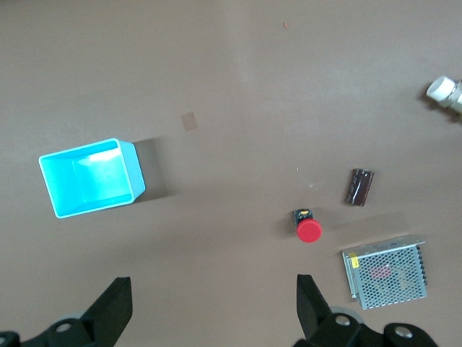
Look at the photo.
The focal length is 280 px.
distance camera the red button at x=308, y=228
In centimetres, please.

44cm

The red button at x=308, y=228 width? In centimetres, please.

4cm

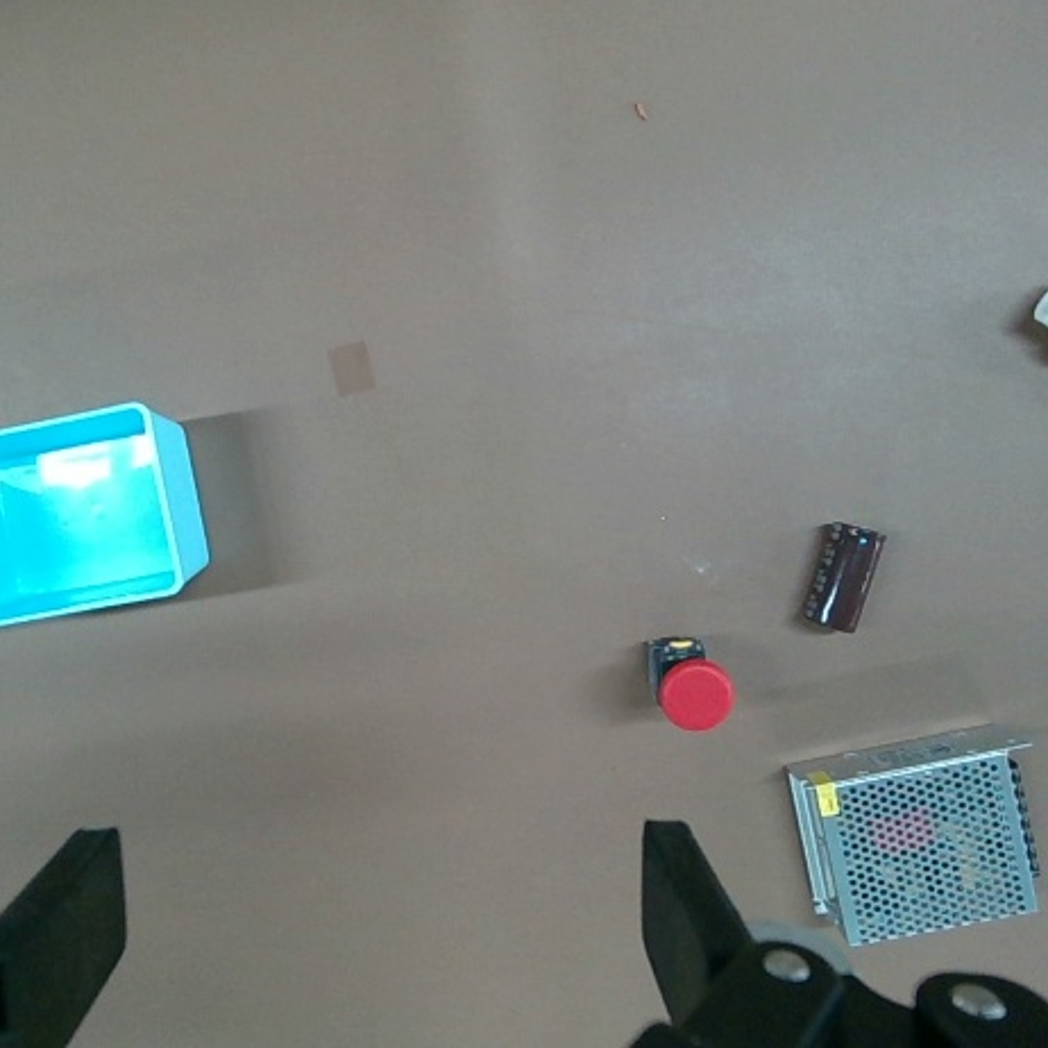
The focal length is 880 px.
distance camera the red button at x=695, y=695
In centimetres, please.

47cm

